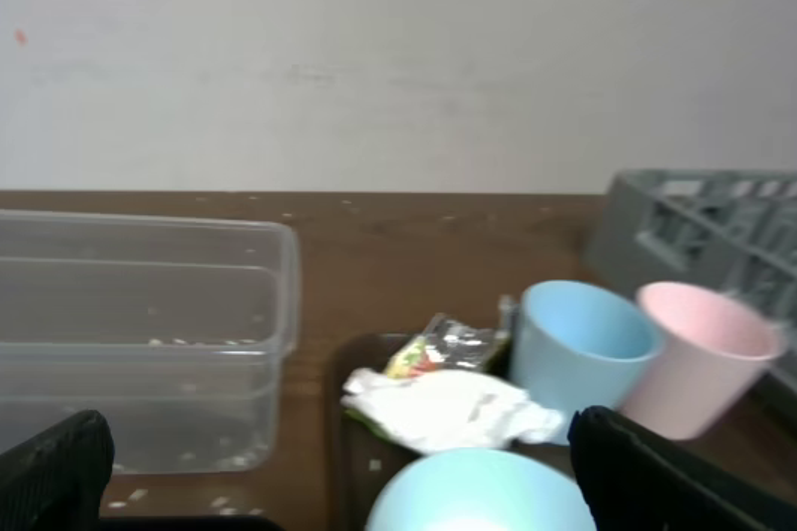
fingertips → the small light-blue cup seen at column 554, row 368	0.215 metres
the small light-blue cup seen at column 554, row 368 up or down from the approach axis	down
